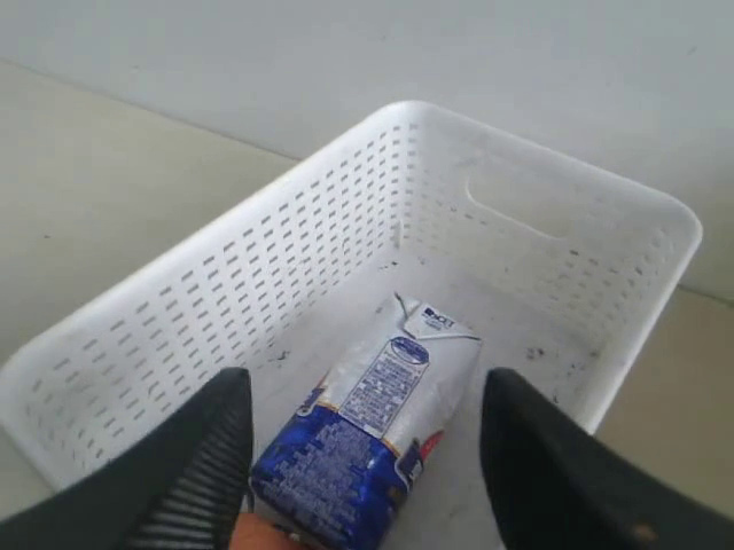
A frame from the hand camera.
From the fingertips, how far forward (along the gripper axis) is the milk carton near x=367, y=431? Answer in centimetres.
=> 5.9
